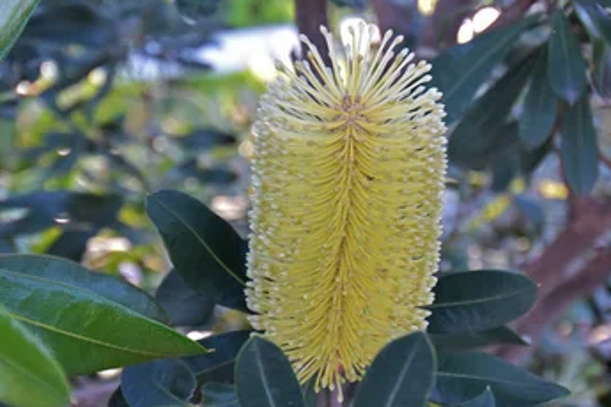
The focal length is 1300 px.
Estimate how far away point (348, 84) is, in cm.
41.1
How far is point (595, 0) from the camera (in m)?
0.544
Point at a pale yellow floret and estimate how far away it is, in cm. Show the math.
Location: (346, 206)
Endpoints: (324, 386), (363, 25)
Apparent span = sqrt((363 - 324)^2 + (386 - 25)^2) = 363 px
Actual span: about 11.7 cm
Depth = focal length * actual span / apparent span = 1300 * 11.7 / 363 = 41.9 cm
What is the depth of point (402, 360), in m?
0.387
